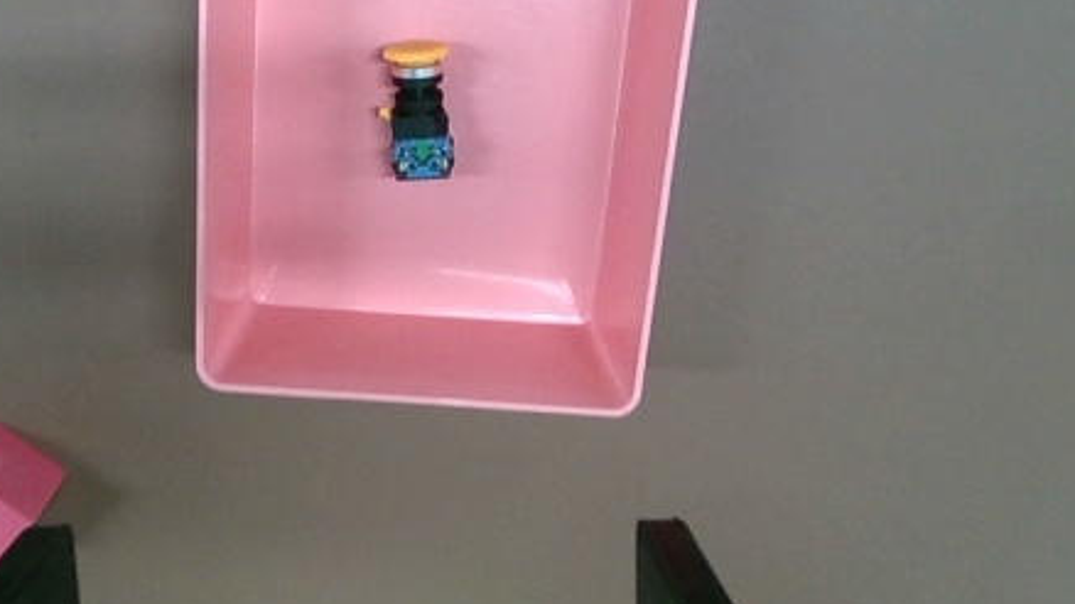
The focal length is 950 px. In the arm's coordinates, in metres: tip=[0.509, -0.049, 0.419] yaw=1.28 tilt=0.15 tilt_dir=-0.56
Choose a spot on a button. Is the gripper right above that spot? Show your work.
Button: at (416, 109)
Where the gripper would land: (420, 120)
Error right in the image ≈ -0.002 m
Error up in the image ≈ 0.006 m
Image right, in the arm's axes = (cos(yaw), sin(yaw)) = (cos(1.28), sin(1.28)) = (0.287, 0.958)
Image up, in the arm's axes = (-sin(yaw), cos(yaw)) = (-0.958, 0.287)
Move = error right · image right + error up · image up = -0.002 · (0.287, 0.958) + 0.006 · (-0.958, 0.287) = (-0.006, 0.000) m
Goal = tip + move = (0.509, -0.049) + (-0.006, 0.000) = (0.503, -0.049) m
Distance to move = √((-0.006)² + 0.000²) = 0.006 m
Lined up (within 0.02 m)? 0.006 < 0.02, so yes
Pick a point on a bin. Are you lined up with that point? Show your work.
Bin: at (676, 89)
Where the gripper would land: (420, 120)
Error right in the image ≈ 0.130 m
Error up in the image ≈ 0.025 m
Image right, in the arm's axes = (cos(yaw), sin(yaw)) = (cos(1.28), sin(1.28)) = (0.287, 0.958)
Image up, in the arm's axes = (-sin(yaw), cos(yaw)) = (-0.958, 0.287)
Move = error right · image right + error up · image up = 0.130 · (0.287, 0.958) + 0.025 · (-0.958, 0.287) = (0.013, 0.132) m
Goal = tip + move = (0.509, -0.049) + (0.013, 0.132) = (0.522, 0.083) m
Distance to move = √(0.013² + 0.132²) = 0.133 m
Lined up (within 0.02 m)? 0.133 ≥ 0.02, so no
